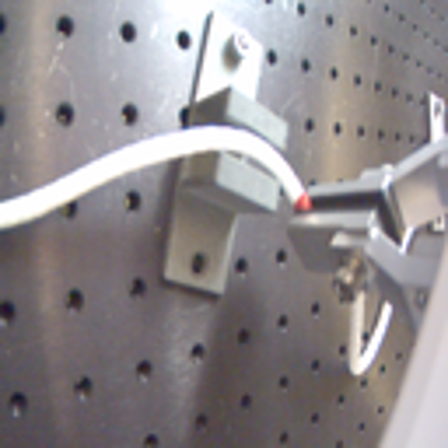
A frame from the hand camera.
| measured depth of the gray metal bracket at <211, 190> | 13.2 centimeters |
